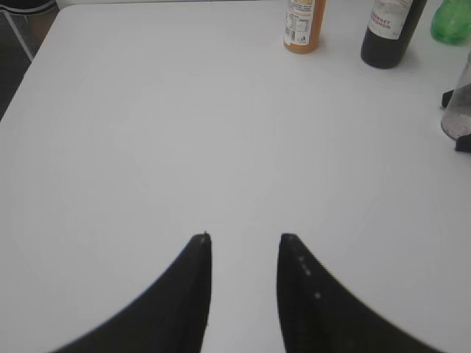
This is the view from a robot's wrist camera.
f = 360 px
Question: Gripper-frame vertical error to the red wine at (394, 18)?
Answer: 3 inches up

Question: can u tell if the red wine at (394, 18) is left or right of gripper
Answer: Right

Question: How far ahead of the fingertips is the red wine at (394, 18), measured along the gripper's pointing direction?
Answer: Around 15 inches

